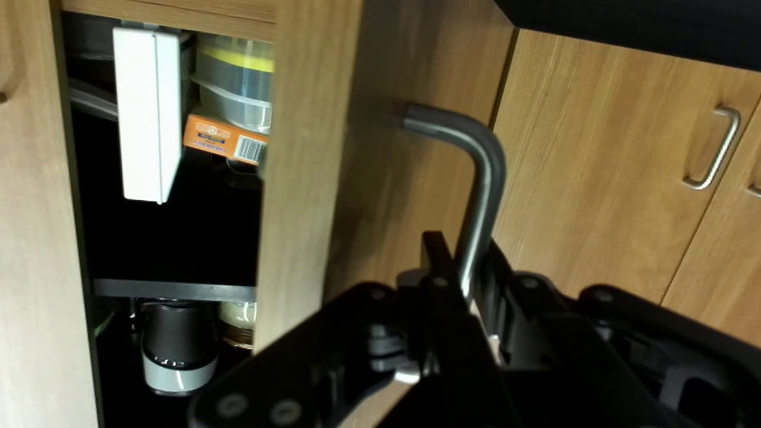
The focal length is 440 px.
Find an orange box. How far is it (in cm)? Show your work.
Location: (215, 137)
Opposite edges: (220, 154), (229, 123)
Apparent span = √((229 - 220)² + (154 - 123)²) = 32 px
True span ≈ 3.9 cm
Depth = focal length · true span / apparent span = 440 · 3.9 / 32 = 53.6 cm
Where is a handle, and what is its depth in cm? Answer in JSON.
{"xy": [722, 110], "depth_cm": 55.2}
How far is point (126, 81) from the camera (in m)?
0.471
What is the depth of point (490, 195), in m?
0.137
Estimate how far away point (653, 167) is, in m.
0.578
